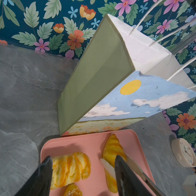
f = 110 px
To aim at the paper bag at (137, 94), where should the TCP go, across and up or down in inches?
Right by 3.4 inches and up by 0.6 inches

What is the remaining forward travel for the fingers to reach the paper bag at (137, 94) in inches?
About 3.7 inches

